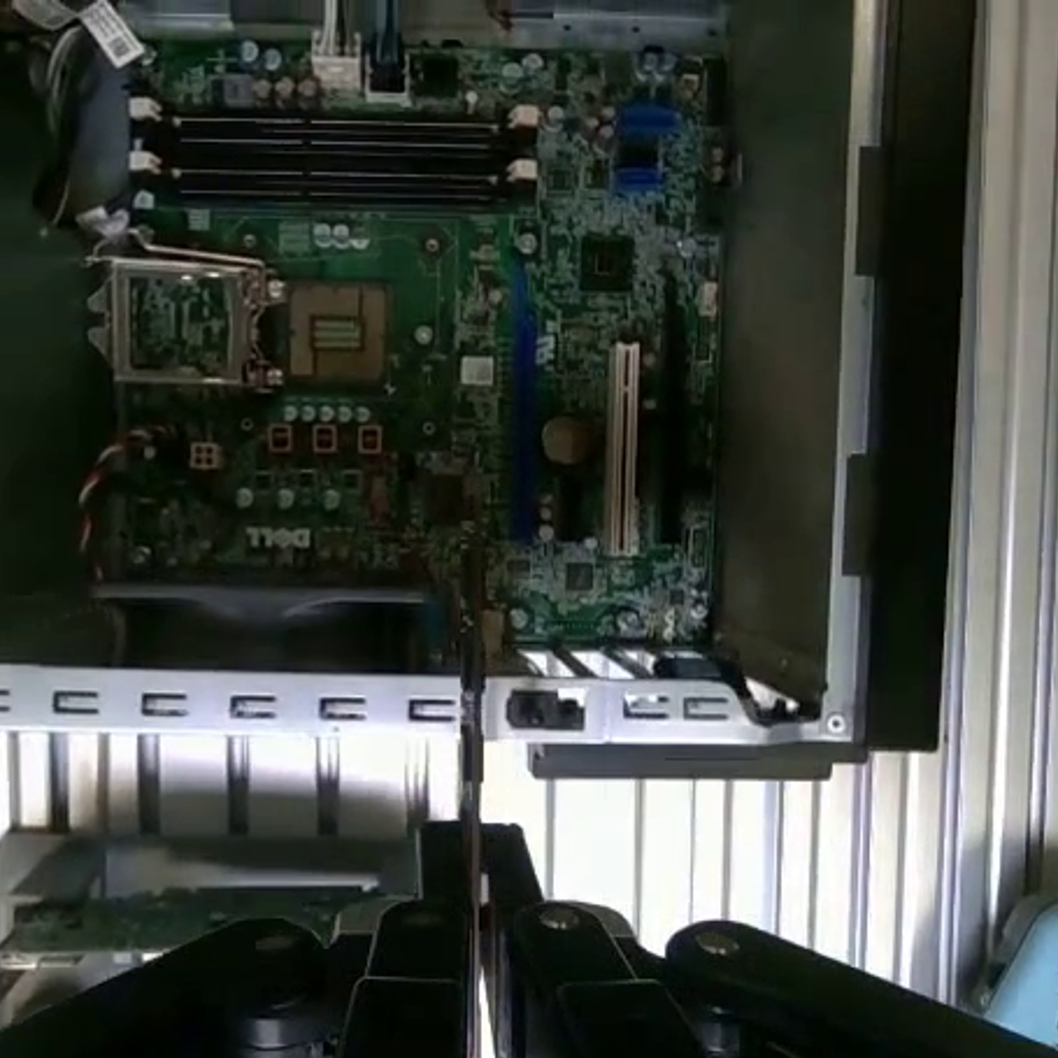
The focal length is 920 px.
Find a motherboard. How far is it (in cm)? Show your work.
Position in the image: (412, 312)
Edge pixels: (101, 326), (716, 353)
Apparent size = √((716 − 101)² + (353 − 326)²) = 616 px
True size ≈ 24.8 cm
Depth = focal length × true size ÷ apparent size = 920 × 24.8 ÷ 616 = 37.0 cm
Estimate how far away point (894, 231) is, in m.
0.228
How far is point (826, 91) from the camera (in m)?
0.273
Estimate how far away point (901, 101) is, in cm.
22.5
